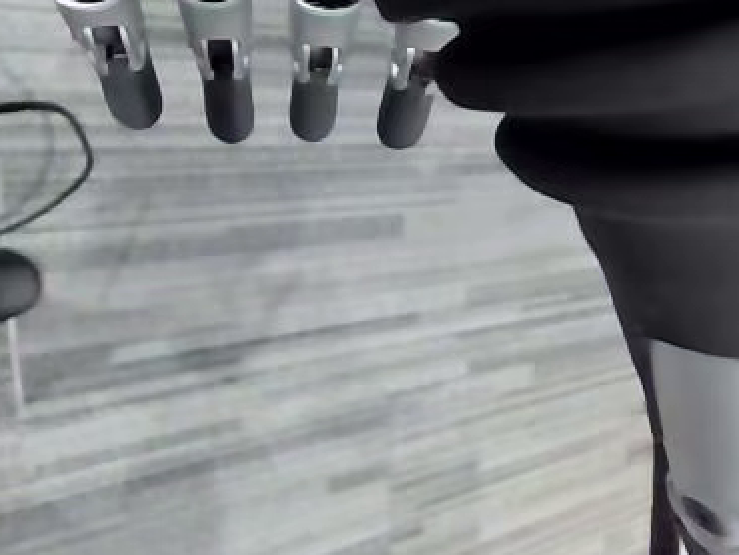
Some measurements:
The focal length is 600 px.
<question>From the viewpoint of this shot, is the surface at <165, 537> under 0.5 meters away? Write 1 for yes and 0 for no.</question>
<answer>0</answer>
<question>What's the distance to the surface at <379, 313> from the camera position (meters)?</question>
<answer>About 0.808 meters</answer>
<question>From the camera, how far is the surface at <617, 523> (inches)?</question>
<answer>About 45.1 inches</answer>
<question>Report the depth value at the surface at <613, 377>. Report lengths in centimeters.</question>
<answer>About 107.3 centimeters</answer>
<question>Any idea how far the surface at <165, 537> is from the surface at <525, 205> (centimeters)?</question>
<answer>About 65.2 centimeters</answer>
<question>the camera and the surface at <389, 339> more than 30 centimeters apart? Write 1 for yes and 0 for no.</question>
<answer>1</answer>
